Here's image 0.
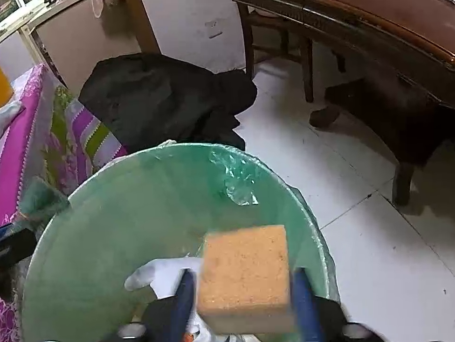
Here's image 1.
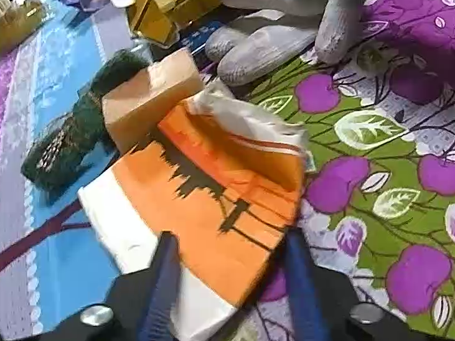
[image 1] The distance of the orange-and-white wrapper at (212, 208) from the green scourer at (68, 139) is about 99 millimeters.
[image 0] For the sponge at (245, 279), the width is 36 millimeters.
